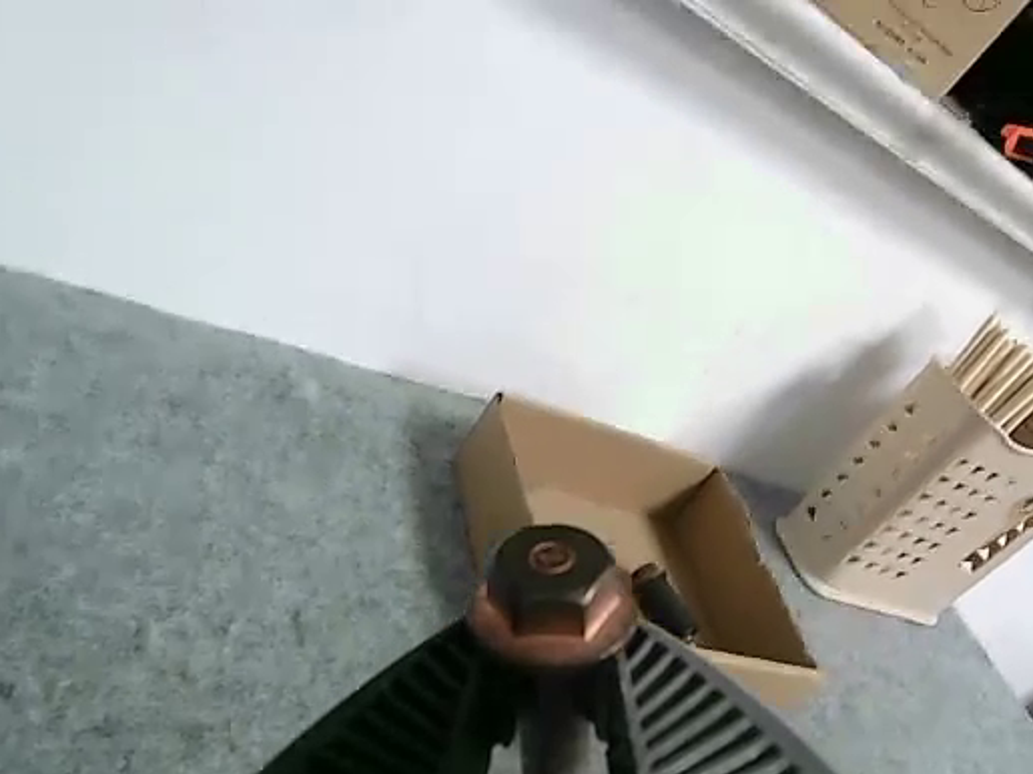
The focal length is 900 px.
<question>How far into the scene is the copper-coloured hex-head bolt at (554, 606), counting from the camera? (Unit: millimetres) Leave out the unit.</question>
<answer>113</answer>
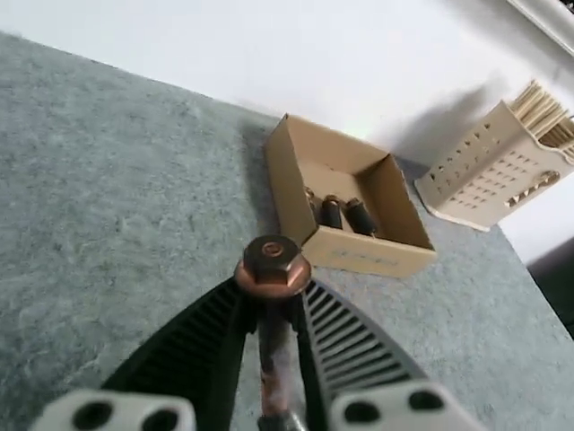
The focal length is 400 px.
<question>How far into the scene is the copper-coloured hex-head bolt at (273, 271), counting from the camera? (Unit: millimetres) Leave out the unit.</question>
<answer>112</answer>
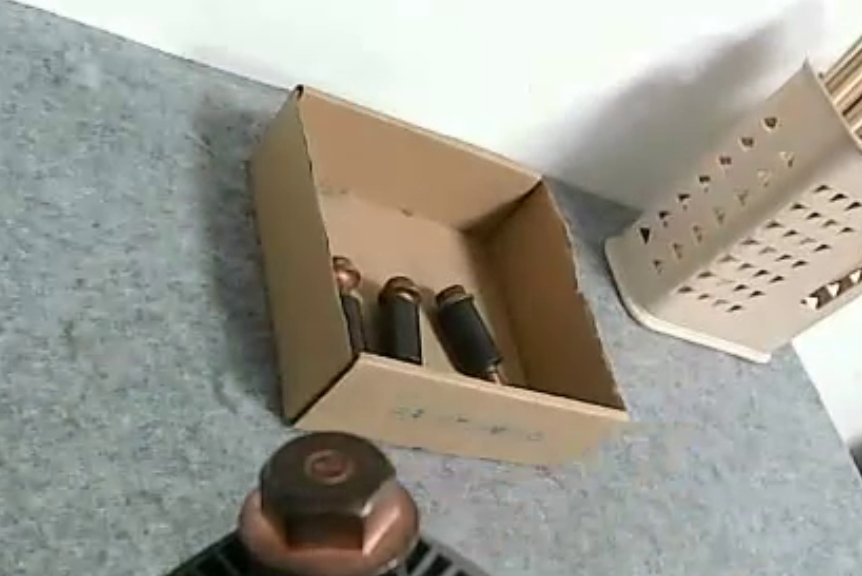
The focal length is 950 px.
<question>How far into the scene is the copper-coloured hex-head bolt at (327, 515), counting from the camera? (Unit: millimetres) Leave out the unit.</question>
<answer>115</answer>
